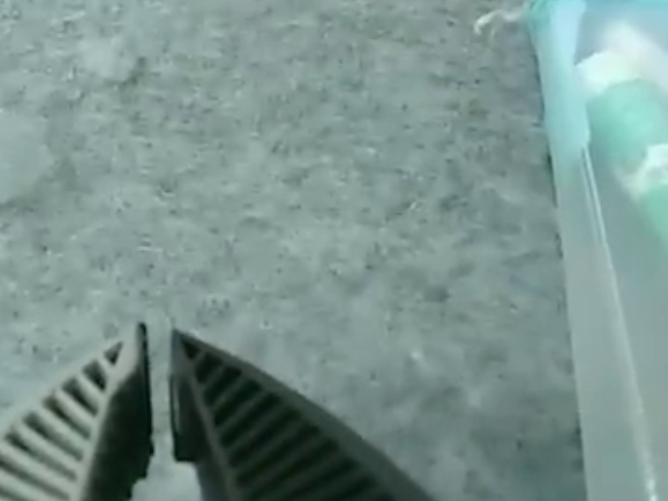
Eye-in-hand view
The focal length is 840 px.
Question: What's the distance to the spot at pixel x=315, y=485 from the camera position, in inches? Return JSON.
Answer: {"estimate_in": 3.8}

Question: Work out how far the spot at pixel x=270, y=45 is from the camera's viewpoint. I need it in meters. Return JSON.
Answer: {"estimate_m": 0.232}

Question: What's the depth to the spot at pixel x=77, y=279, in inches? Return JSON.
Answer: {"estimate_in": 7.8}

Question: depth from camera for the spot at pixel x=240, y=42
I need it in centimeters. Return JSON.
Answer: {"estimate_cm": 23.3}

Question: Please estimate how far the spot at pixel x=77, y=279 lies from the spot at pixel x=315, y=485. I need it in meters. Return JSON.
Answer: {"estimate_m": 0.119}

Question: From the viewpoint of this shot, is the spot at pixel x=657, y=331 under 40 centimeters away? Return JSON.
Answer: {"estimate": true}

